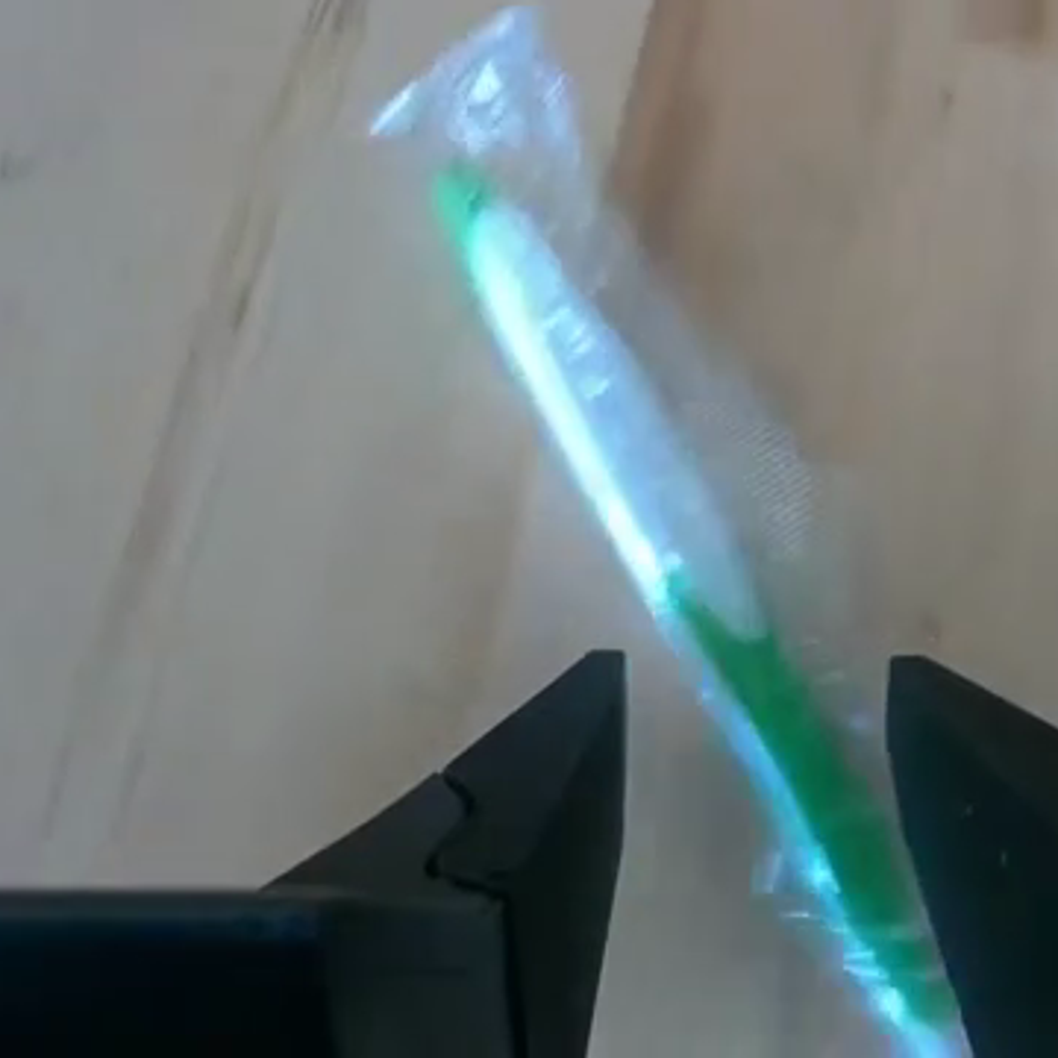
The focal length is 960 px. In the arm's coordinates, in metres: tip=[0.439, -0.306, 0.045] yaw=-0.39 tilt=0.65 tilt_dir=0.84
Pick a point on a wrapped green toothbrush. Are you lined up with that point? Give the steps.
Wrapped green toothbrush: at (653, 574)
Spot straight below the gripper: (749, 703)
Offset right in the image ≈ -0.011 m
Offset up in the image ≈ 0.015 m
Image right, in the arm's axes = (cos(yaw), sin(yaw)) = (cos(-0.39), sin(-0.39)) = (0.925, -0.380)
Image up, in the arm's axes = (-sin(yaw), cos(yaw)) = (0.380, 0.925)
Move = offset right * image right + offset up * image up = -0.011 * (0.925, -0.380) + 0.015 * (0.380, 0.925) = (-0.004, 0.018) m
Target = tip + move = (0.439, -0.306) + (-0.004, 0.018) = (0.435, -0.288) m
Distance to move = sqrt((-0.004)^2 + 0.018^2) = 0.018 m
Lined up (within 0.02 m)? 0.018 < 0.02, so yes
